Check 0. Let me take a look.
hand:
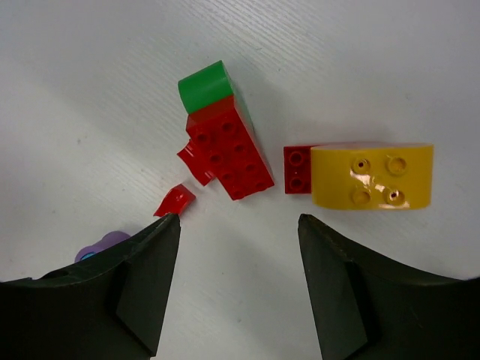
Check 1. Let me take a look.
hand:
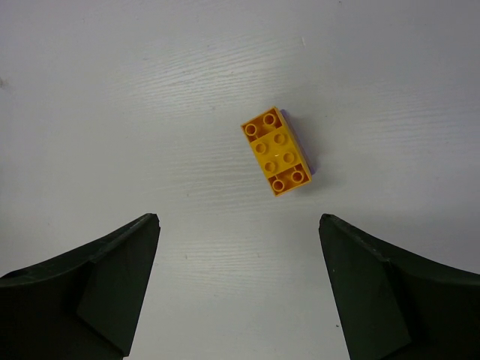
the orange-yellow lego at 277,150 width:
3 cm
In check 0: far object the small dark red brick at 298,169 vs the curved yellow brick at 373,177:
the small dark red brick
